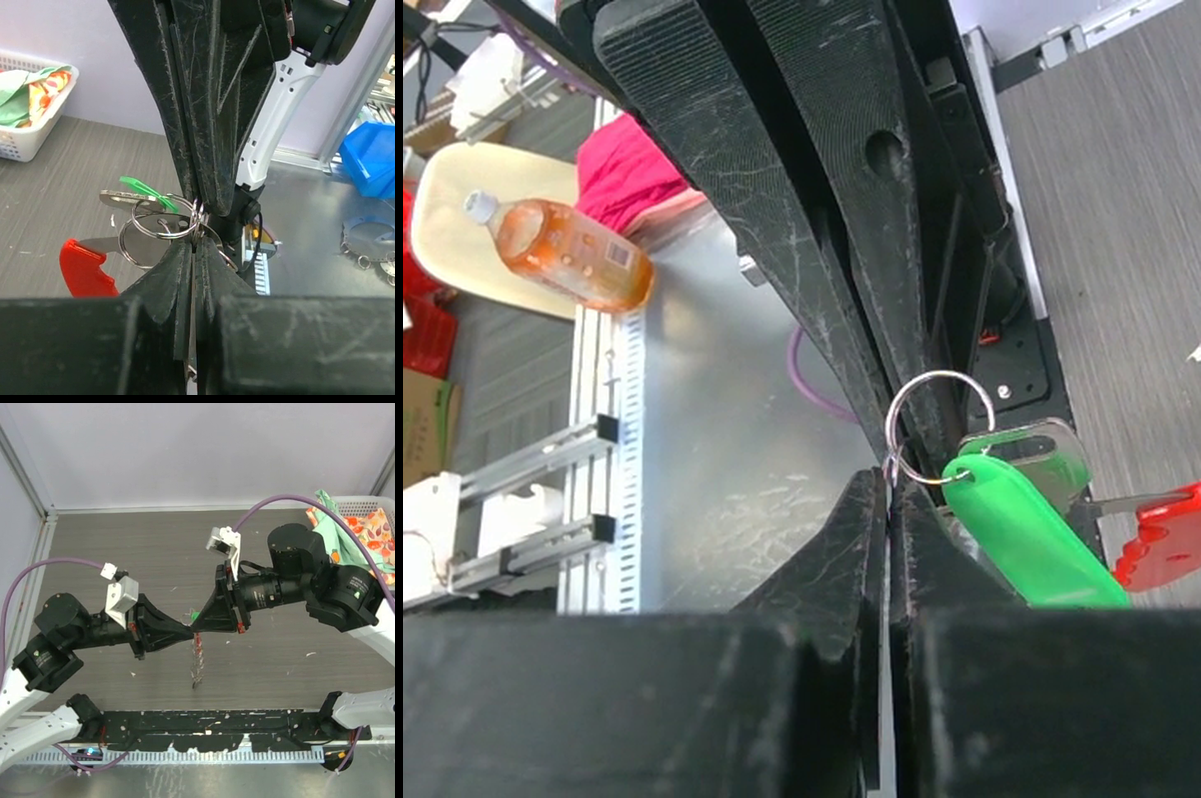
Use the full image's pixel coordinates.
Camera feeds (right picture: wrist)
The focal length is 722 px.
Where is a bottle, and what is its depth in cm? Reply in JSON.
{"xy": [561, 253], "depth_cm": 75.2}
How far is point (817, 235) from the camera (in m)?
0.15
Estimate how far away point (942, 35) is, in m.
0.17
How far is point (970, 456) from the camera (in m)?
0.15
